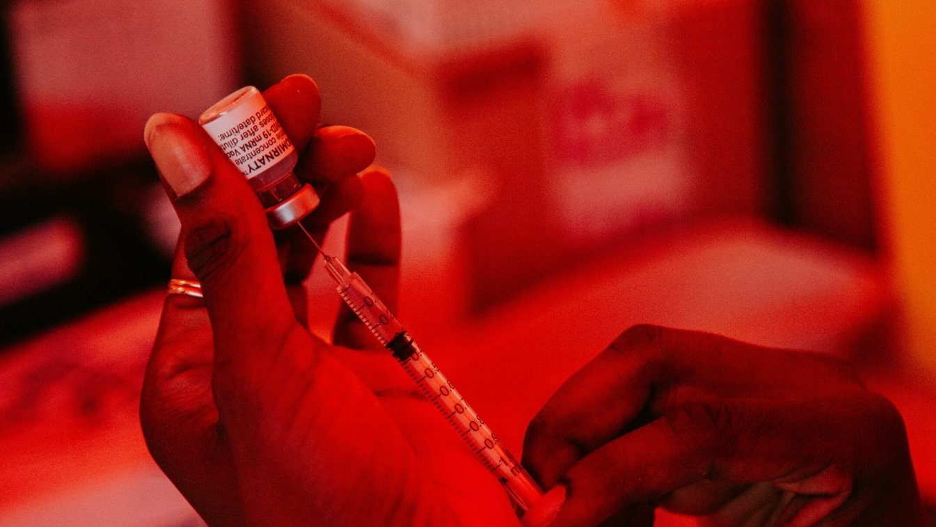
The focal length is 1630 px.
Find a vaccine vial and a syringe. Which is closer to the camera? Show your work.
Vaccine vial: at (261, 154), depth ~ 37.1 cm
Syringe: at (461, 415), depth ~ 41.7 cm
Comparison: 37.1 < 41.7
Closer to the camera: vaccine vial
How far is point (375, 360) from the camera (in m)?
0.429
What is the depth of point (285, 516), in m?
0.372
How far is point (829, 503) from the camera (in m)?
0.425
